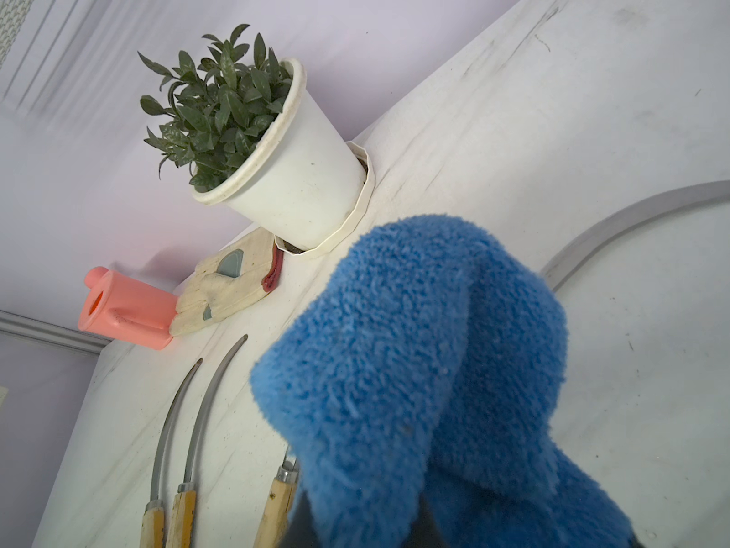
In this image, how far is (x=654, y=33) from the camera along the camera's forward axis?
25.0cm

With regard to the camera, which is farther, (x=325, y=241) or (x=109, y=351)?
(x=109, y=351)

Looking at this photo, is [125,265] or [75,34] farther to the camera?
[125,265]

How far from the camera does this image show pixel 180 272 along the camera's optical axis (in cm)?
63.6

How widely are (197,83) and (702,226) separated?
1.288ft

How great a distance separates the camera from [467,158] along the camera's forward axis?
310mm

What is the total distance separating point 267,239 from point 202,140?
195 mm

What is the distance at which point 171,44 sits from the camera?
0.35m

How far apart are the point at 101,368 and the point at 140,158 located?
1.662 feet

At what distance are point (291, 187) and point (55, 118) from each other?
0.37 metres

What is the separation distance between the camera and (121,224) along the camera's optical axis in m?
0.53

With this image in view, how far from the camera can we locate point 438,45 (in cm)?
40.2

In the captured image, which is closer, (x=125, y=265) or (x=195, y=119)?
(x=195, y=119)

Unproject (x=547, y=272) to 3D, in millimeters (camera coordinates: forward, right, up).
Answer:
(222, 130, 1)

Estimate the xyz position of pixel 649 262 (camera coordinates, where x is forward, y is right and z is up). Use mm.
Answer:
(192, 175, 7)

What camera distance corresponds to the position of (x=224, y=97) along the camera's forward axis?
0.26 meters

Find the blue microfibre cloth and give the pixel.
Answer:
(423, 355)

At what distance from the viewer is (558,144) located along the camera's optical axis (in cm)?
25.9
